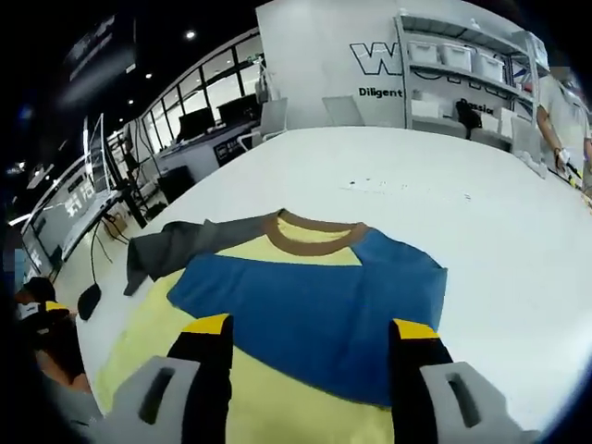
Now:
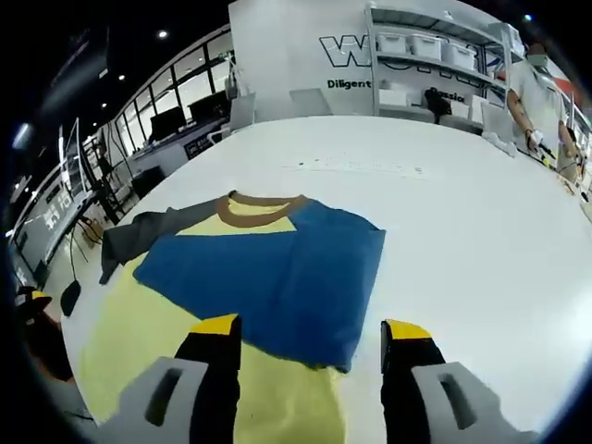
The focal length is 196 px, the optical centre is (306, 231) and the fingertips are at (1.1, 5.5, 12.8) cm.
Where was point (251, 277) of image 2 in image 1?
[314, 315]
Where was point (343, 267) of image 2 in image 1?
[411, 310]
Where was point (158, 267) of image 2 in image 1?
[197, 291]
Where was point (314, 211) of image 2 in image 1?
[377, 243]
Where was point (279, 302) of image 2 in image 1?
[348, 346]
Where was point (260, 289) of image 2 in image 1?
[326, 330]
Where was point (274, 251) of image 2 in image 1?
[337, 287]
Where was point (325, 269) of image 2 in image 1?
[394, 311]
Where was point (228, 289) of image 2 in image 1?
[287, 328]
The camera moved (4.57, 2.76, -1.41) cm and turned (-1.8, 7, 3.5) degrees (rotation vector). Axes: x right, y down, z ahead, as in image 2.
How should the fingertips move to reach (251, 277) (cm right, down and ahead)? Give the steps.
Match in image 1: (314, 315)
Lens distortion: too large to triangulate
Estimated depth ~ 18.0 cm
Right of the camera ~ -5.4 cm
Down from the camera ~ 4.4 cm
From the fingertips = (right, down, depth) - fingertips = (-5.4, 4.4, 18.0) - (1.1, 5.5, 12.8) = (-6.5, -1.1, 5.2) cm
Between the fingers? no
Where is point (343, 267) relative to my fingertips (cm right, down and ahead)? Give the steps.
Match in image 1: (411, 310)
Lens distortion: too large to triangulate
Estimated depth ~ 17.5 cm
Right of the camera = (x - centre x) * depth / focal length = (343 - 306) * 17.5 / 196 = 3.3 cm
Down from the camera = (y - centre y) * depth / focal length = (267 - 231) * 17.5 / 196 = 3.2 cm
From the fingertips = (right, down, depth) - fingertips = (3.3, 3.2, 17.5) - (1.1, 5.5, 12.8) = (2.2, -2.3, 4.7) cm
Between the fingers? no
